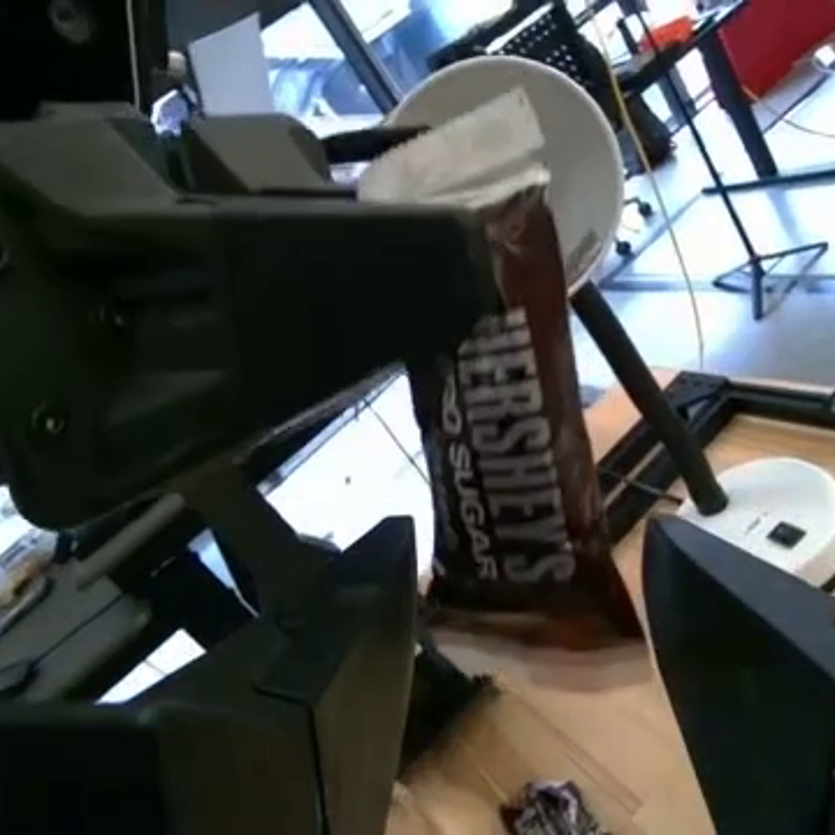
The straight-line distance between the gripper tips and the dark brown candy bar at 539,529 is 8 millimetres.
